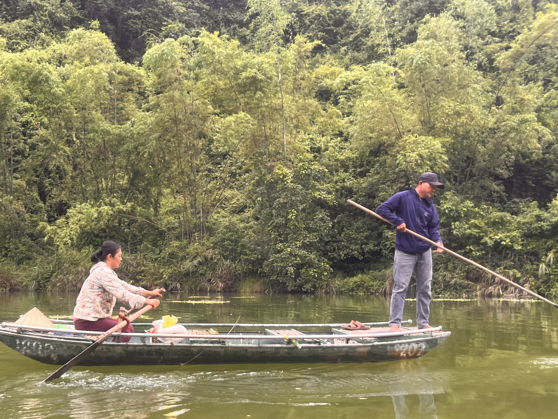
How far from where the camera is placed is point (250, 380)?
468cm

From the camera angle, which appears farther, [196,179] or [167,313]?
[196,179]

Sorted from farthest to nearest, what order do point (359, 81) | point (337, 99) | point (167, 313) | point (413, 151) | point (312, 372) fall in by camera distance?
point (337, 99), point (359, 81), point (413, 151), point (167, 313), point (312, 372)

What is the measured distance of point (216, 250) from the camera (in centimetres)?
1576

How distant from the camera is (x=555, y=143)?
16822 mm

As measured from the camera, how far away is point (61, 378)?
456cm

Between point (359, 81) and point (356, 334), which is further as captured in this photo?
point (359, 81)

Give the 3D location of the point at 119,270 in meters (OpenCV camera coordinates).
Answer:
(-5.08, 1.92, 15.49)

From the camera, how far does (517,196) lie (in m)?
17.6

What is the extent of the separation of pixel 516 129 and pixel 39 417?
1541 centimetres

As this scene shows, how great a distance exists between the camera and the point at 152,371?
4943 millimetres

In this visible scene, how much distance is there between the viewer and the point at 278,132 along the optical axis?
53.8 feet

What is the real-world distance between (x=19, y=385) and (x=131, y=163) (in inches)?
523

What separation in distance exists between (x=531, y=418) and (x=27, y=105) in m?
16.4

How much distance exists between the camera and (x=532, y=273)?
14508mm

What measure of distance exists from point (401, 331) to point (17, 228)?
14.7 m

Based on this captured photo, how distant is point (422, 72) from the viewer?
613 inches

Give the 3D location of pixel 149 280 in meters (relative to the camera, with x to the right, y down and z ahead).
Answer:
(-4.07, 2.22, 15.41)

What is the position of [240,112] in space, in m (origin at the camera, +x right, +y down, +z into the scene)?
(-1.26, -3.10, 15.92)

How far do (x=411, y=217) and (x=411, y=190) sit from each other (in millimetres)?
398

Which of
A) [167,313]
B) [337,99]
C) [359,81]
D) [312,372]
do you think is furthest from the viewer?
[337,99]

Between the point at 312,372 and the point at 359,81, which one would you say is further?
the point at 359,81

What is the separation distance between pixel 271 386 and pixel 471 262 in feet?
11.1
